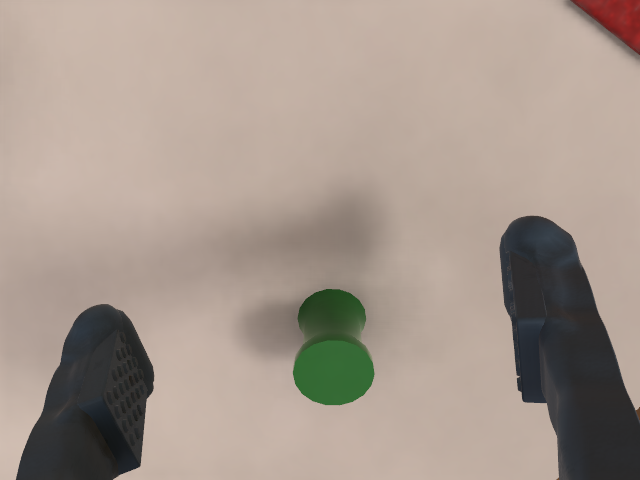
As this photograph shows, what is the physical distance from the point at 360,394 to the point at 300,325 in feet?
0.130

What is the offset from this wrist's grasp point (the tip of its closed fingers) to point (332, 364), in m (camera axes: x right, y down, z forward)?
(0.006, 0.024, 0.027)

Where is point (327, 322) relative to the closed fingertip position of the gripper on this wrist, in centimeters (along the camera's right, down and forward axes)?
(0.4, 1.2, 3.8)

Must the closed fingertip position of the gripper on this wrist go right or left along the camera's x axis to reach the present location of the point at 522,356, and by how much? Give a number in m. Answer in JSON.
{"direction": "right", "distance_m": 0.041}

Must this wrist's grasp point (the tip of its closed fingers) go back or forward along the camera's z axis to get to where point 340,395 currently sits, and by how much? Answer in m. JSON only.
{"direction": "forward", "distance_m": 0.033}

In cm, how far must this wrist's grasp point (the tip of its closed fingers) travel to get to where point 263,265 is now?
5.5

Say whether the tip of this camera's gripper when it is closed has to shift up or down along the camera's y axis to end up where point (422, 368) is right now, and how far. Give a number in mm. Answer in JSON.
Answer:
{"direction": "down", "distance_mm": 37}

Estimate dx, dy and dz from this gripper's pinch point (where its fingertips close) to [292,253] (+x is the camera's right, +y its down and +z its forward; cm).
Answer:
(-0.9, -1.3, 4.8)

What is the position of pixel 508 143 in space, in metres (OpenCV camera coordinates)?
(0.065, -0.033, 0.165)

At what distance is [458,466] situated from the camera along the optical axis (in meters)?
0.228

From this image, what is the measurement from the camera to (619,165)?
0.552 ft

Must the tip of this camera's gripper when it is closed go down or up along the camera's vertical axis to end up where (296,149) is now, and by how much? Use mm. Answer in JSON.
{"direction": "up", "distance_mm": 50}

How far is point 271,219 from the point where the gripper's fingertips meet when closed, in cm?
5.2

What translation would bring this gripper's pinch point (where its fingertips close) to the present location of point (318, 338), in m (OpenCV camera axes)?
(0.001, 0.015, 0.026)

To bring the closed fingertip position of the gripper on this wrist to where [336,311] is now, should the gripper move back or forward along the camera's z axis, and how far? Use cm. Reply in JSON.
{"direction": "forward", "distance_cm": 4.5}

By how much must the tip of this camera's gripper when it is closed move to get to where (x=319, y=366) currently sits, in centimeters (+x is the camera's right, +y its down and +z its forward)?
(0.1, 2.5, 2.8)

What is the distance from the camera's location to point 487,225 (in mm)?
178

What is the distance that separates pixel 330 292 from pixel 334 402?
0.041m

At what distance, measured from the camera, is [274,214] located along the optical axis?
17.6 cm

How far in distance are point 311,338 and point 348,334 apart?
0.013 metres
